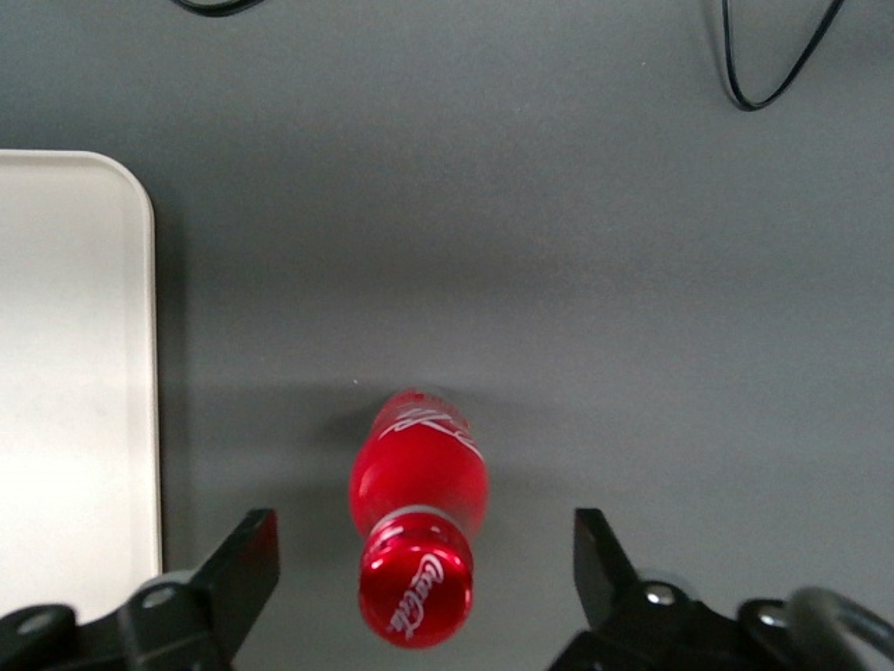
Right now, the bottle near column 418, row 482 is 1 cm from the gripper tips.
